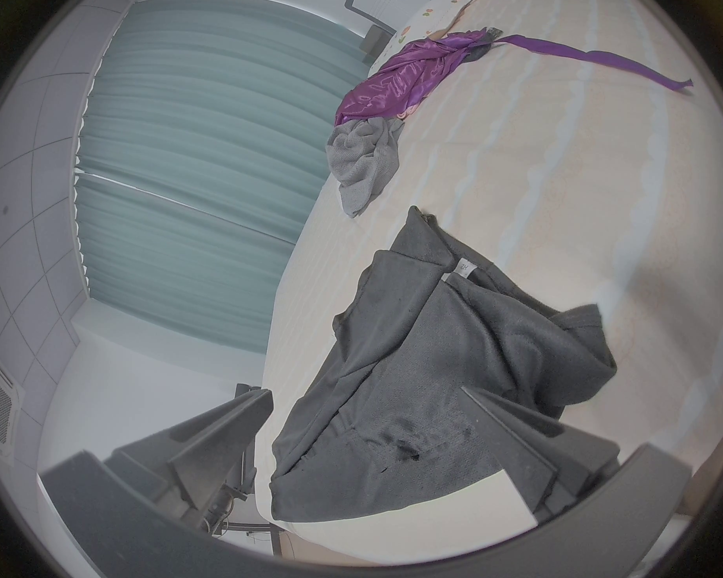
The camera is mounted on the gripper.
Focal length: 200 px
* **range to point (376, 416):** 16.0 centimeters
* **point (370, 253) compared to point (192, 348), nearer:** point (370, 253)
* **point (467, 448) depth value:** 9.4 centimeters
